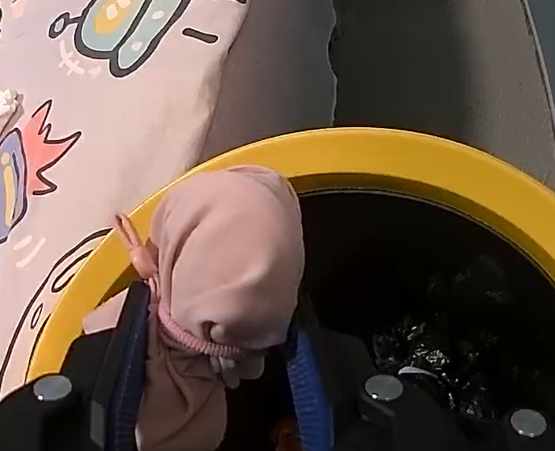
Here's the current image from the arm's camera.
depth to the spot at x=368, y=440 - 3.0 in.
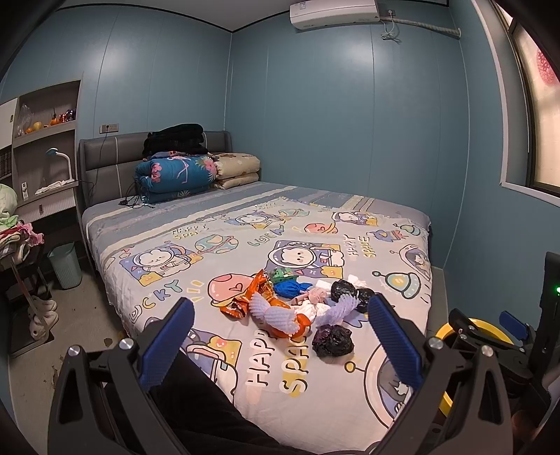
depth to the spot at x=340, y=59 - 57.2 in.
